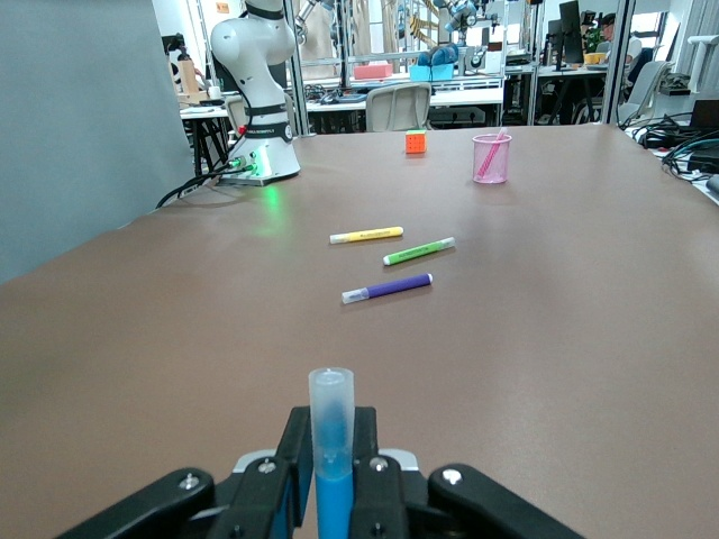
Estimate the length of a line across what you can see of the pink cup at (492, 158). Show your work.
Actual size: about 7.3 cm
Edge pixels: (474, 158), (507, 158)
Size in the image = 507 - 474 = 33 px
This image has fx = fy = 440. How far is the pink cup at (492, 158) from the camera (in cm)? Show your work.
Distance = focal length * actual size / size in the image = 440 * 7.3 / 33 = 97.3 cm
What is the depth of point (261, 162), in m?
1.179
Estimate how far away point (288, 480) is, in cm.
11.5
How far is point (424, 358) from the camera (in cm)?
47.4
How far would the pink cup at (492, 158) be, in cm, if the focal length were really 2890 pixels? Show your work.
Distance = focal length * actual size / size in the image = 2890 * 7.3 / 33 = 639.3 cm
